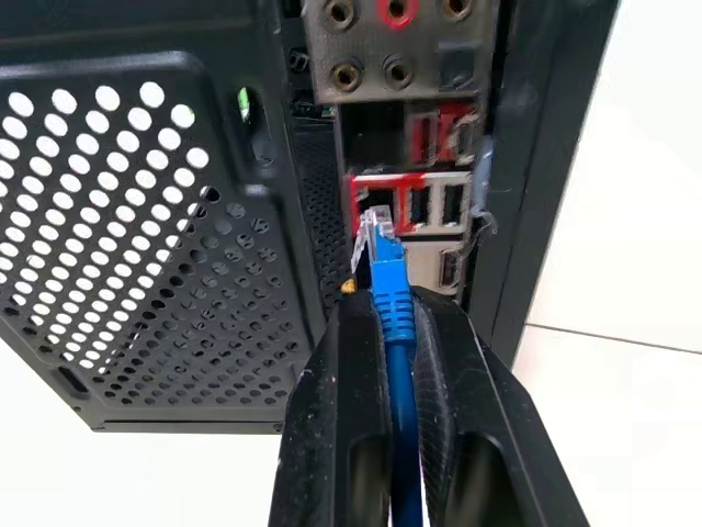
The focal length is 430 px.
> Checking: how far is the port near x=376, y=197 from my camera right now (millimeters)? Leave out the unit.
120
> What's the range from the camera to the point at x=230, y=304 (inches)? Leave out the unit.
5.8
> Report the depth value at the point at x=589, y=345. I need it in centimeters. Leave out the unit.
22.9
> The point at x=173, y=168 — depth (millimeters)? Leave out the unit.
113
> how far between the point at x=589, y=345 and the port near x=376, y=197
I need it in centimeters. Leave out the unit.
17.5
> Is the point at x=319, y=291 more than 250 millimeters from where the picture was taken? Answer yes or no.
No
